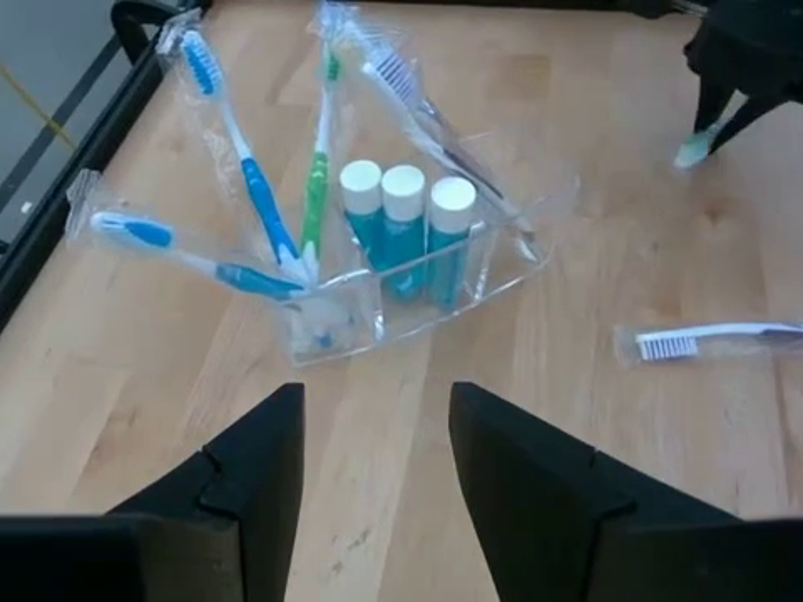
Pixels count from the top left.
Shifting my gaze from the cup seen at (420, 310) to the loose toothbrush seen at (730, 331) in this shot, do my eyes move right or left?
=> Right
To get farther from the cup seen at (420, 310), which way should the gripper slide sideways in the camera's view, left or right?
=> Left
